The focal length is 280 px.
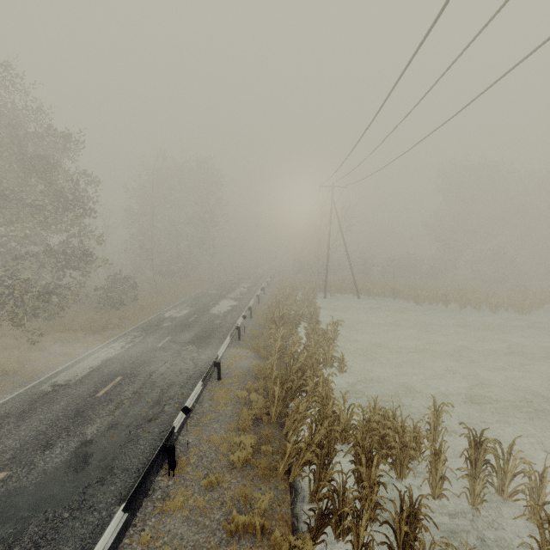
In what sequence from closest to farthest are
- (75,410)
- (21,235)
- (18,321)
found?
(75,410), (18,321), (21,235)

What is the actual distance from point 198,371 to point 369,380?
821 centimetres

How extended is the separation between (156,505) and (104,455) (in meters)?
2.39

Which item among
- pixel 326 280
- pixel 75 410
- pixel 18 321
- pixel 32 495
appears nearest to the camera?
pixel 32 495

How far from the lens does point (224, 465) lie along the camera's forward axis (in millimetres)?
7688

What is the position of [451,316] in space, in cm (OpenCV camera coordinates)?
(1517, 358, 2362)

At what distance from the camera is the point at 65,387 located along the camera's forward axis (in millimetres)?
11422

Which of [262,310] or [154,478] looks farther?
[262,310]

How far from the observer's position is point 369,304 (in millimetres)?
28281

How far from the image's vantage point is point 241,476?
7.32 meters

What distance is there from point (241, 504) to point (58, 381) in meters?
10.2

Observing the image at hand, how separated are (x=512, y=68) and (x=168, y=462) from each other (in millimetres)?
13369

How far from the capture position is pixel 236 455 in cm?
747

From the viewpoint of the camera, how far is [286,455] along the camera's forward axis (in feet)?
24.0

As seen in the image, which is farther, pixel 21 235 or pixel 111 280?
pixel 111 280

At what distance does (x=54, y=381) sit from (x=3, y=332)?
11859mm

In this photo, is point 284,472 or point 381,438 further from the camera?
point 381,438

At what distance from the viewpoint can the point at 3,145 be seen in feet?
47.9

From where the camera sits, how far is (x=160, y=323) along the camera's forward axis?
20.2 meters
